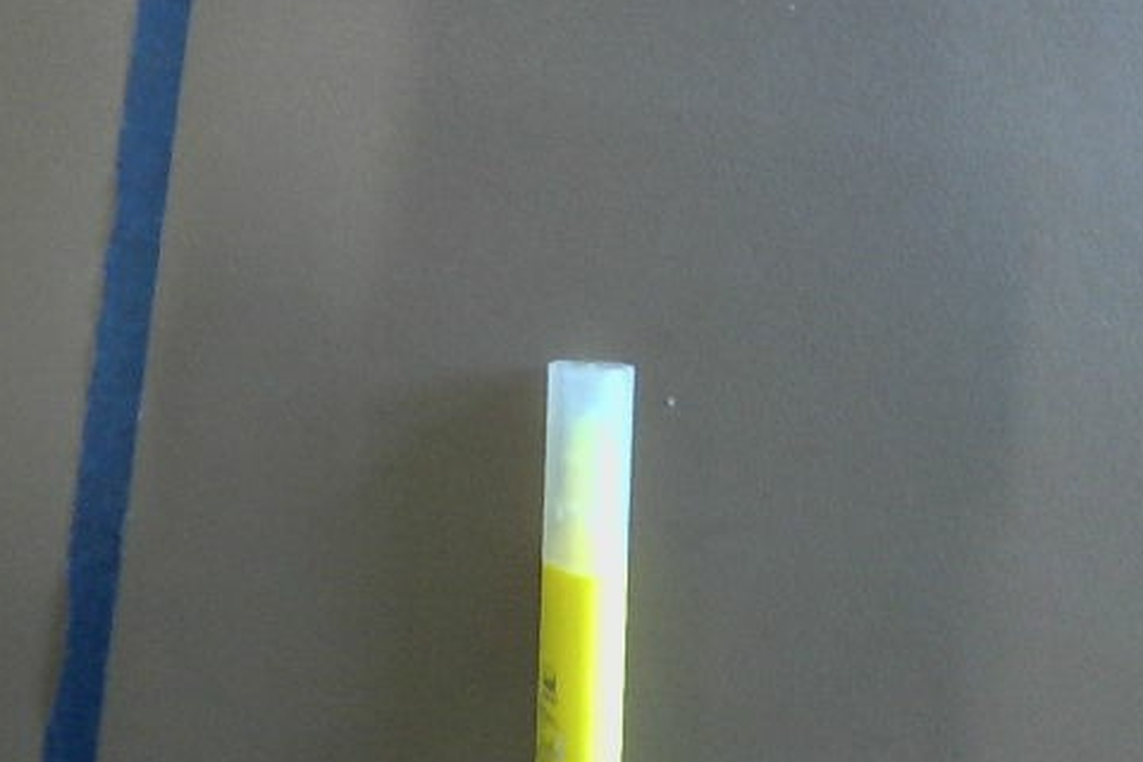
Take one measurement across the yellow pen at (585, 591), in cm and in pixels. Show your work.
Actual span: about 1.5 cm
Opposite edges: (543, 590), (626, 593)
Span in pixels = sqrt((626 - 543)^2 + (593 - 590)^2) = 83 px
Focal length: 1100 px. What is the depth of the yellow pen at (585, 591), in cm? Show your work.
Distance from the camera = focal length * actual span / span in pixels = 1100 * 1.5 / 83 = 19.9 cm
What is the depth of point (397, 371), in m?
0.21
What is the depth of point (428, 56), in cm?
20.5
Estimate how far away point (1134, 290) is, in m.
0.21
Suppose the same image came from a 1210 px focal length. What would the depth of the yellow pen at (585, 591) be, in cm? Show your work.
Distance from the camera = focal length * actual span / span in pixels = 1210 * 1.5 / 83 = 21.9 cm
